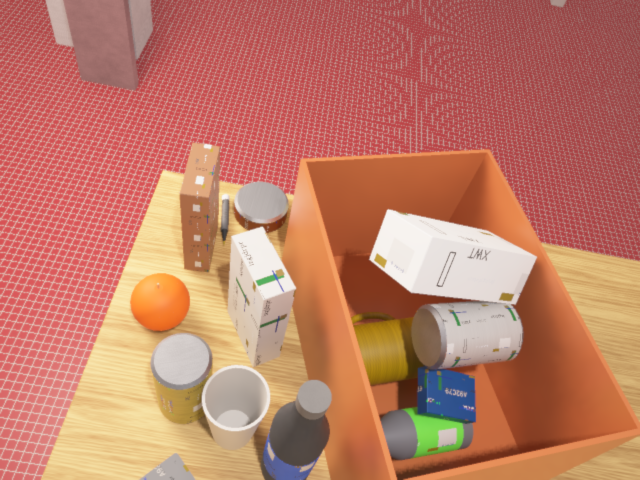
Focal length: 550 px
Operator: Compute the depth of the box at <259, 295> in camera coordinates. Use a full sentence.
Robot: The estimated depth of the box at <259, 295> from the camera is 0.596 meters.
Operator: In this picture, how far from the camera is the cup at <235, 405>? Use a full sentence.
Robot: Looking through the camera, the cup at <235, 405> is about 0.679 meters away.
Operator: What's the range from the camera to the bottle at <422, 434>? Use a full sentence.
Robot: The bottle at <422, 434> appears at a camera distance of 0.629 meters.
